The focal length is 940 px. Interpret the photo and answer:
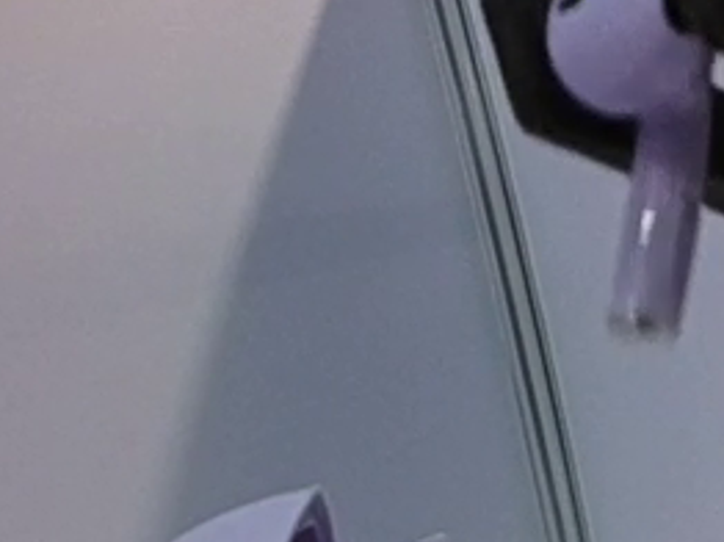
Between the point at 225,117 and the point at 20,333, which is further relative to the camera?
the point at 225,117

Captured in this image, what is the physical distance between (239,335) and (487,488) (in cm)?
30.9

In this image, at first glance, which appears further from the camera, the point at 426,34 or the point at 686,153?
the point at 426,34

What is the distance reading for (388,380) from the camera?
76.6 centimetres

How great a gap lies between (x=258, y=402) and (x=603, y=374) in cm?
36.8

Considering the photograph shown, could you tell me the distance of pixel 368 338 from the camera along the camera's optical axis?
0.757 m

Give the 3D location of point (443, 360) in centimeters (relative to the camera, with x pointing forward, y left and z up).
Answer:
(82.1, -7.2, -7.9)

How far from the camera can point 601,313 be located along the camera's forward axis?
864mm

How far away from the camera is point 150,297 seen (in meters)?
0.604

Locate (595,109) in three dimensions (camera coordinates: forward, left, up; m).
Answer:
(0.068, -0.017, 0.012)

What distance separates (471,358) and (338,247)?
18.6 cm

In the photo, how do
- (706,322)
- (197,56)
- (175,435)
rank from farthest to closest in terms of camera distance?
1. (706,322)
2. (197,56)
3. (175,435)

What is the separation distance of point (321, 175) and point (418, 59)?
0.197m

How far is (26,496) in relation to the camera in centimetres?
50.9

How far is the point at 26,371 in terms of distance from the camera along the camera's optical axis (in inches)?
20.73

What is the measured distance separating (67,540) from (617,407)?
0.541 metres

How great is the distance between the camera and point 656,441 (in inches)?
32.94

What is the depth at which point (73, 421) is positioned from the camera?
54.4 centimetres

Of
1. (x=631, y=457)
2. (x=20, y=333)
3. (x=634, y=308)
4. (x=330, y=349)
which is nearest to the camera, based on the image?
(x=634, y=308)

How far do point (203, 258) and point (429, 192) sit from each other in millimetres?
276

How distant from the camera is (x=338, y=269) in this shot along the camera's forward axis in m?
0.744

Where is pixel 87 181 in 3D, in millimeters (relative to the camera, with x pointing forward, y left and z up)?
(582, 174, 60)
